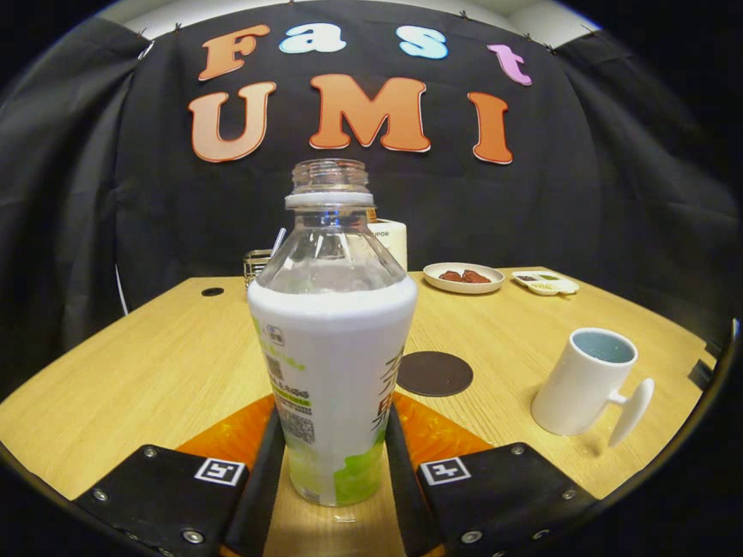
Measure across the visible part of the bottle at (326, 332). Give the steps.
Real size: about 5.2 cm
Edges: (261, 348), (412, 312)
Size in the image = sqrt((412 - 261)^2 + (348 - 312)^2) = 155 px
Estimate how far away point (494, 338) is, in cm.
34.6
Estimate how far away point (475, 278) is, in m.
0.578
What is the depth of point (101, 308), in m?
0.614
